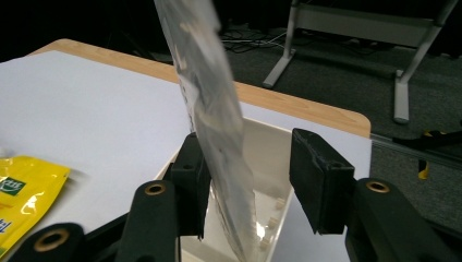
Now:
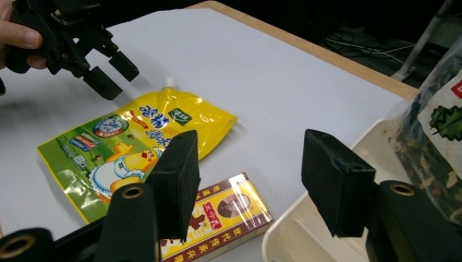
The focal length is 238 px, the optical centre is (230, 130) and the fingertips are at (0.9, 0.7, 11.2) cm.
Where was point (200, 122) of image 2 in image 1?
[34, 185]
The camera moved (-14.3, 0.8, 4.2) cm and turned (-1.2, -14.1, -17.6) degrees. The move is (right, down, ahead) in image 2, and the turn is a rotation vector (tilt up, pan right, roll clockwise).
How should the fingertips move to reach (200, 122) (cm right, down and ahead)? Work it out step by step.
In image 1: (34, 185)
Lens distortion: small
Without the rotation = (34, 185) rotated by (1.2, 14.1, 17.6) degrees = (112, 128)
Shift in x = 112 - 200 = -88 px
Pixels from centre = 112 - 230 = -118 px
Depth = (focal length × move right - pixels from centre × move ahead) / shift = (238 × (-14.3) - (-118) × 4.2) / (-88) = (-3403.4 - (-495.6)) / (-88) = -2907.8 / (-88) = 33.0 cm
Right of the camera = (x - centre x) × depth / focal length = (200 - 230) × 33.0 / 238 = -4.2 cm
Down from the camera = (y - centre y) × depth / focal length = (122 - 130) × 33.0 / 238 = -1.1 cm
Offset = (right, down, depth) - fingertips = (-4.2, -1.1, 33.0) - (0.9, 0.7, 11.2) = (-5.1, -1.8, 21.8) cm
Is that point where the fingertips would close? no
